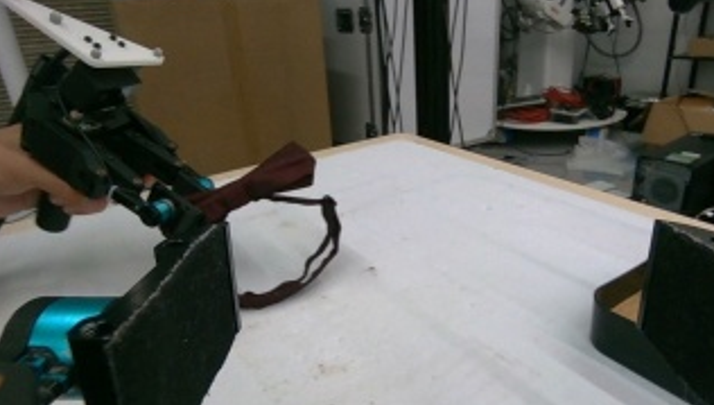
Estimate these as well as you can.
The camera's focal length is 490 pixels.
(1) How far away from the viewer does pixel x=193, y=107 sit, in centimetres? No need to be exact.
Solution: Somewhere near 187 cm.
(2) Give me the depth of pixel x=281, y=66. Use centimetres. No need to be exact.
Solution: Its depth is about 199 cm.
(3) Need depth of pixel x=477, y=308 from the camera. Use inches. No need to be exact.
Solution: Pixel x=477, y=308 sits about 13 in away.
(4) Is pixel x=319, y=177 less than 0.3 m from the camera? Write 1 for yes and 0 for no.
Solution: 0
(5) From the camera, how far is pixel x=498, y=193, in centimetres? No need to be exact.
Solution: Its depth is about 51 cm.
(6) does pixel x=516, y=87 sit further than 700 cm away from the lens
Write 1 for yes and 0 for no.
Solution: 0
